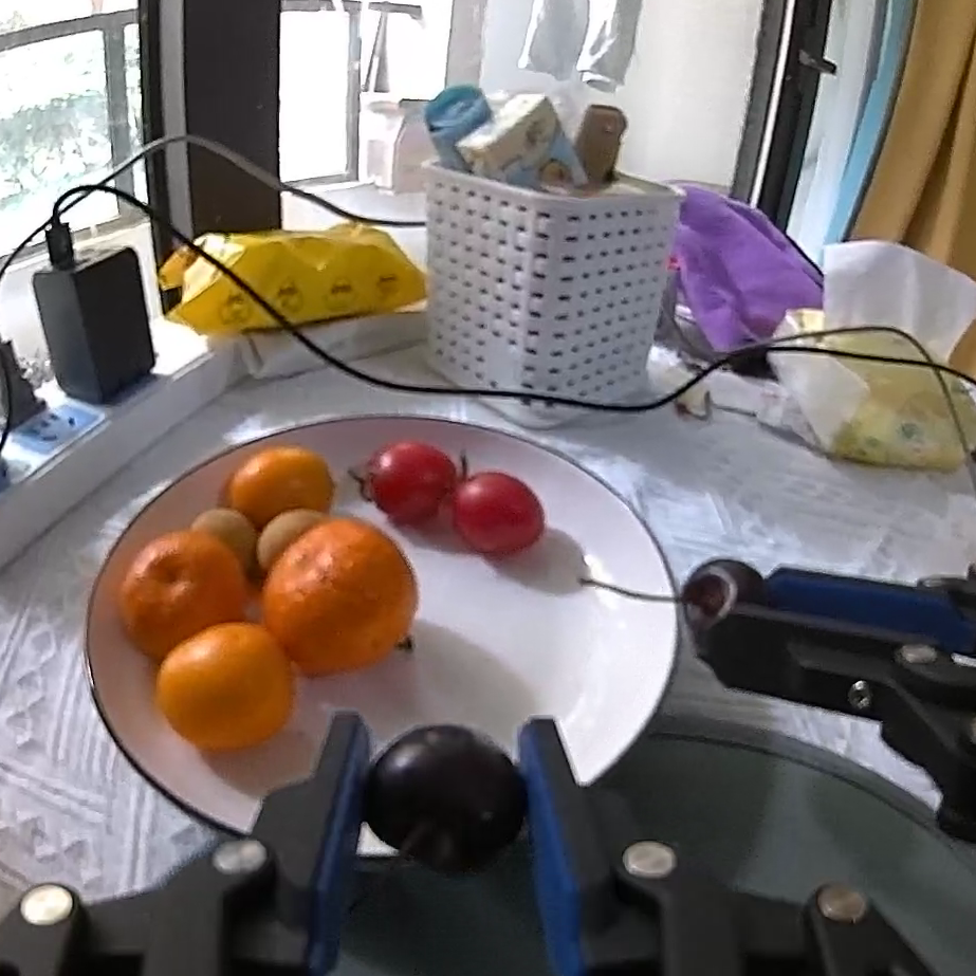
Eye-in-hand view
Q1. If you need the longer item, which of the orange at [339, 596] or the white perforated basket at [546, 291] should you not choose?
A1. the orange

Q2. If this image were displayed mirrored, would the yellow packet at [339, 272] show up on the right or left half?
A2. right

Q3. With y growing downward, would a filter keeping objects whose y is greater than the y of the orange at [339, 596] keep the yellow packet at [339, 272]?
A3. no

Q4. Pulled directly away from the camera, would the yellow packet at [339, 272] lead the way ahead of the orange at [339, 596]?
A4. yes

Q5. With two side-by-side cameras at this spot, which would have the smaller pixel offset between views: the yellow packet at [339, 272] or the orange at [339, 596]?
A5. the yellow packet

Q6. Rotating the image by a full turn, which half holds the orange at [339, 596], left or right?
A6. left

